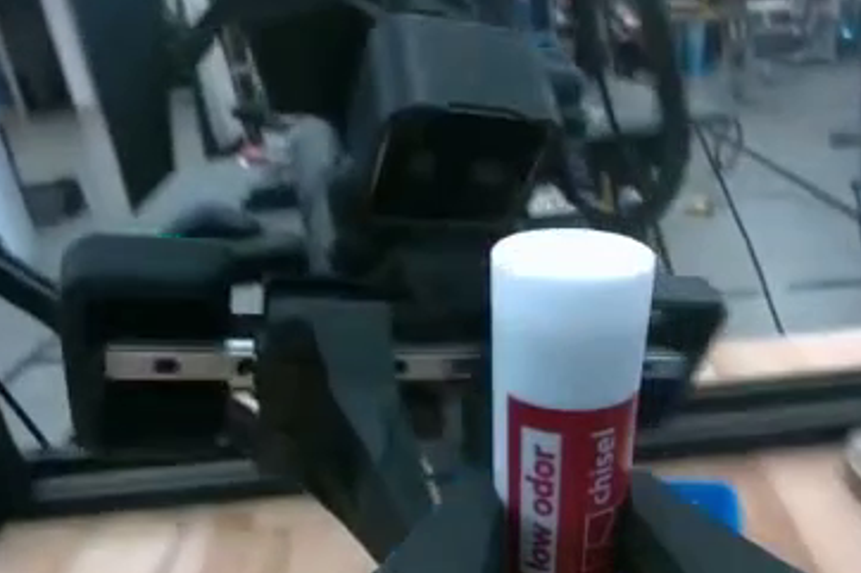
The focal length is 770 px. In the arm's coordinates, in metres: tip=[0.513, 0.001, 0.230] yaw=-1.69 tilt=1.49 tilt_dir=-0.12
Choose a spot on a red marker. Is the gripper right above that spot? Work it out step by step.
Red marker: at (567, 526)
Going straight down, the gripper lands at: (558, 496)
Offset right in the image ≈ 0.000 m
Offset up in the image ≈ -0.015 m
Image right, in the arm's axes = (cos(yaw), sin(yaw)) = (cos(-1.69), sin(-1.69)) = (-0.119, -0.993)
Image up, in the arm's axes = (-sin(yaw), cos(yaw)) = (0.993, -0.119)
Move = offset right × image right + offset up × image up = 0.000 × (-0.119, -0.993) + (-0.015) × (0.993, -0.119) = (-0.015, 0.002) m
Target = tip + move = (0.513, 0.001) + (-0.015, 0.002) = (0.498, 0.003) m
Length of the move = √((-0.015)² + 0.002²) = 0.015 m
Lined up (within 0.02 m)? 0.015 < 0.02, so yes
